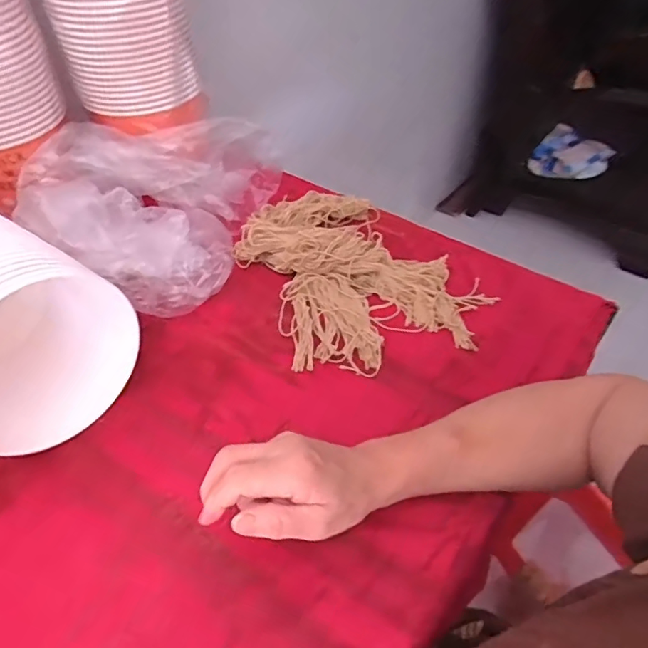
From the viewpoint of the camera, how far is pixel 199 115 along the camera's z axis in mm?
696

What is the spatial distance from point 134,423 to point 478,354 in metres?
0.347

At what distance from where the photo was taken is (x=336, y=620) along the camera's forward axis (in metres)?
0.352

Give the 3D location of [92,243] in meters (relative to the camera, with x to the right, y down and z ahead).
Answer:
(-0.237, -0.082, 0.522)

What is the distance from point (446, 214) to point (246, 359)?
1694mm

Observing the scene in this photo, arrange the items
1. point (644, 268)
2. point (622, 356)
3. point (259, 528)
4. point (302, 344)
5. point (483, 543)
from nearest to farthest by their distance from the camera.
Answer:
point (259, 528) < point (483, 543) < point (302, 344) < point (644, 268) < point (622, 356)

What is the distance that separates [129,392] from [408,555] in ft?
0.979

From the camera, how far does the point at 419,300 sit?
573 millimetres

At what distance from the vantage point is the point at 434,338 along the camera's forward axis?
0.543 metres

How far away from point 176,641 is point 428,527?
7.75 inches

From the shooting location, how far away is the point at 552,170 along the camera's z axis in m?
1.824

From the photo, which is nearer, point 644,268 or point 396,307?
point 396,307

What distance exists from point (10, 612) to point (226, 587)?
15.2 centimetres

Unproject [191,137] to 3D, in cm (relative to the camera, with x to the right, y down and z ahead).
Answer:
(-16.8, -23.7, 64.3)

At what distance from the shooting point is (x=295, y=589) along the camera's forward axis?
0.365 m

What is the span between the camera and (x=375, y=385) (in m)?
0.500

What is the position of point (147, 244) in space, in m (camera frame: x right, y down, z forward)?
(-0.202, -0.091, 0.580)

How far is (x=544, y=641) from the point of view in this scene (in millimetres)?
286

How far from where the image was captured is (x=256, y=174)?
0.705 m

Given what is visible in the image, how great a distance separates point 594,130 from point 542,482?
173.4 cm

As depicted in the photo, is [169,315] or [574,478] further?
[169,315]

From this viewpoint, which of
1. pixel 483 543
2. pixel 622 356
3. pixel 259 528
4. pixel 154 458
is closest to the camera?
pixel 259 528

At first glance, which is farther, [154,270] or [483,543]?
[154,270]
